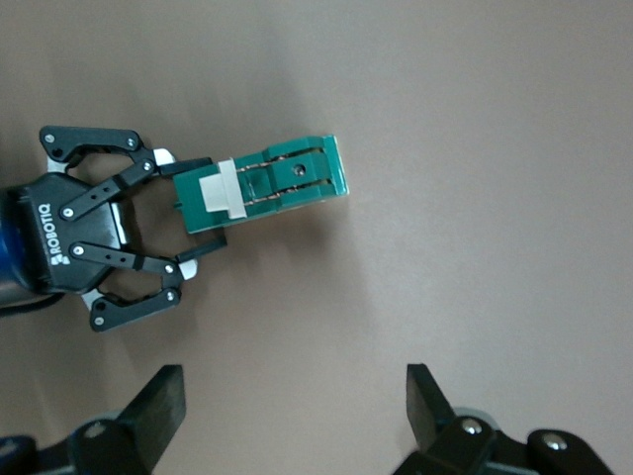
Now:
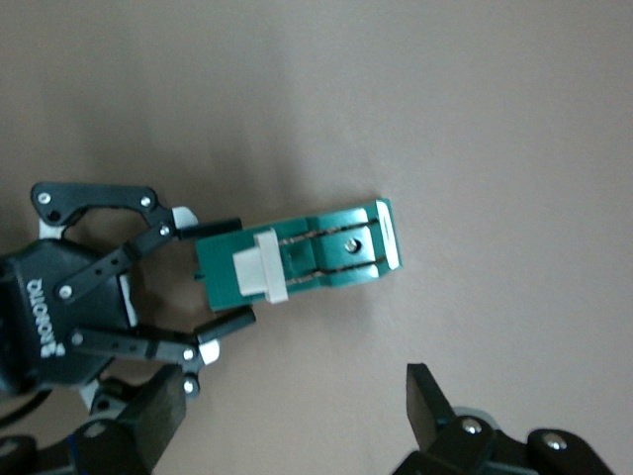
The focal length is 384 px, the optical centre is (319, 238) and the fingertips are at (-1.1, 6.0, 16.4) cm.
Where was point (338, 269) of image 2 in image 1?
[287, 189]
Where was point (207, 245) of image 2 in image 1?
[182, 179]
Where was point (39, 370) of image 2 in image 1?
[49, 275]
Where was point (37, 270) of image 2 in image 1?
[45, 196]
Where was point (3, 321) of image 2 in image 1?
[20, 230]
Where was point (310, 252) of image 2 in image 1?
[266, 181]
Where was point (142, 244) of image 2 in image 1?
[129, 177]
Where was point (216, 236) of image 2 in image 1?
[190, 171]
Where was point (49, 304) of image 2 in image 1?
[56, 223]
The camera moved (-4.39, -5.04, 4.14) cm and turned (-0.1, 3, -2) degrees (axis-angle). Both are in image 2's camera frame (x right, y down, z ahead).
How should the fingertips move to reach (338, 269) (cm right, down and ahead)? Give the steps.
In image 1: (287, 189)
Lens distortion: small
With the camera's turn undone = (287, 189) rotated by (0.1, -3, 2) degrees = (268, 187)
Parallax in y = 187 − 269 = -82 px
Pixels from centre = 187 − 238 = -51 px
Depth = (focal length × move down − pixels from centre × move ahead) / parallax = (384 × (-5.04) − (-51) × 4.14) / (-82) = (-1935.36 − (-211.14)) / (-82) = -1724.22 / (-82) = 21.0 cm
Right of the camera = (x − centre x) × depth / focal length = (338 − 319) × 21.0 / 384 = 1.0 cm
Down from the camera = (y − centre y) × depth / focal length = (269 − 238) × 21.0 / 384 = 1.7 cm
From the fingertips = (right, down, depth) − fingertips = (1.0, 1.7, 21.0) − (-1.1, 6.0, 16.4) = (2.1, -4.3, 4.6) cm
Between the fingers? no
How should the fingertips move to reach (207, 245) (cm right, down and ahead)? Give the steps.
In image 1: (182, 179)
Lens distortion: small
With the camera's turn undone = (182, 179) rotated by (0.1, -3, 2) degrees = (161, 172)
Parallax in y = 172 − 245 = -73 px
Pixels from centre = 172 − 238 = -66 px
Depth = (focal length × move down − pixels from centre × move ahead) / parallax = (384 × (-5.04) − (-66) × 4.14) / (-73) = (-1935.36 − (-273.24)) / (-73) = -1662.12 / (-73) = 22.8 cm
Right of the camera = (x − centre x) × depth / focal length = (207 − 319) × 22.8 / 384 = -6.6 cm
Down from the camera = (y − centre y) × depth / focal length = (245 − 238) × 22.8 / 384 = 0.4 cm
From the fingertips = (right, down, depth) − fingertips = (-6.6, 0.4, 22.8) − (-1.1, 6.0, 16.4) = (-5.5, -5.6, 6.4) cm
Between the fingers? no
